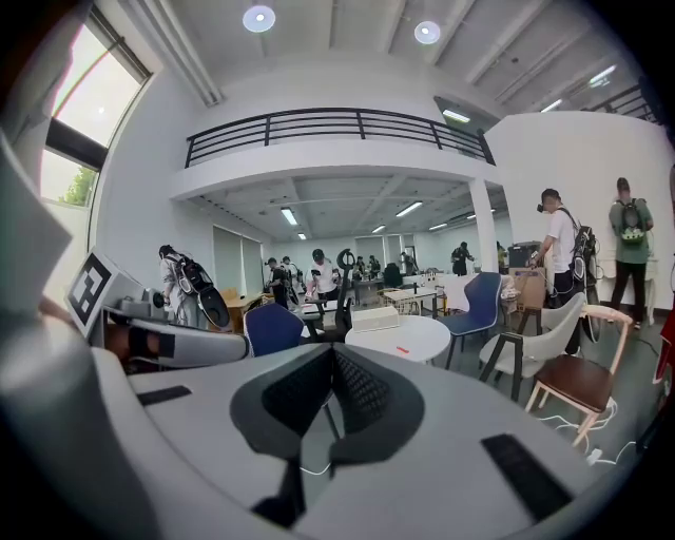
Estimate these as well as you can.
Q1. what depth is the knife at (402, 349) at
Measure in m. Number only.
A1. 0.557

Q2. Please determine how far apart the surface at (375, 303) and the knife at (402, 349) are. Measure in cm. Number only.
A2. 388.0

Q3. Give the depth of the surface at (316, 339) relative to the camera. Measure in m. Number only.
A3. 1.175

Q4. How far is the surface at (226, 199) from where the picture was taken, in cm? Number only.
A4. 287.2

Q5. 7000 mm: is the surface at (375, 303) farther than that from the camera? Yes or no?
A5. no

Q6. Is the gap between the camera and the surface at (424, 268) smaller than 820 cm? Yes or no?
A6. yes

